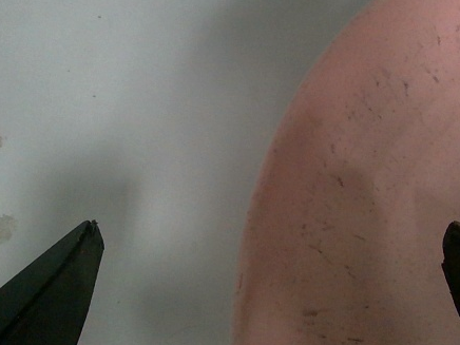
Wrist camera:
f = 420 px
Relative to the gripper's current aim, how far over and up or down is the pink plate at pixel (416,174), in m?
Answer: Right by 0.045 m; up by 0.001 m.
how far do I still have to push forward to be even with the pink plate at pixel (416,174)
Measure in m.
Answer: About 0.019 m.
